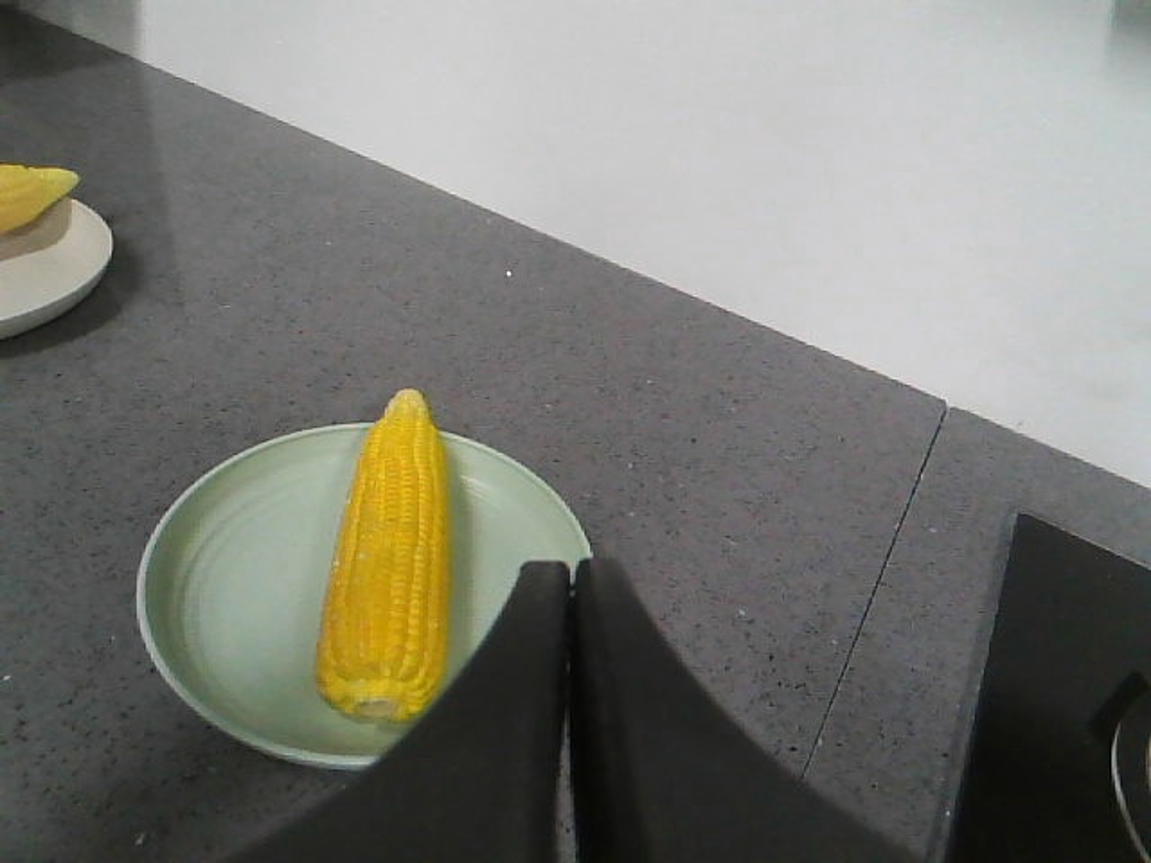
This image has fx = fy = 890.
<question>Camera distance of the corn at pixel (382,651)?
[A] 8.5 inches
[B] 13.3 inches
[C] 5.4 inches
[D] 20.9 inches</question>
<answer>B</answer>
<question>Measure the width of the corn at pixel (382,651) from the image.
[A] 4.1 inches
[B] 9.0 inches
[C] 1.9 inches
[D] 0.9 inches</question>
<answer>C</answer>
